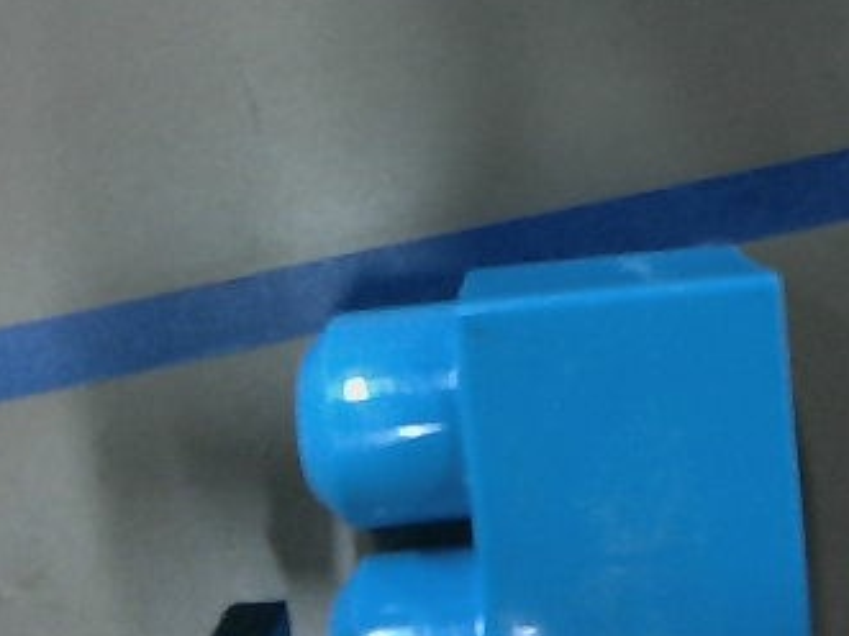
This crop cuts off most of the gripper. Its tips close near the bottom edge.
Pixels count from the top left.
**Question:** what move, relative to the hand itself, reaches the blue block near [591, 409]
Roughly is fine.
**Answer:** 10 mm left; 36 mm up; 21 mm back.

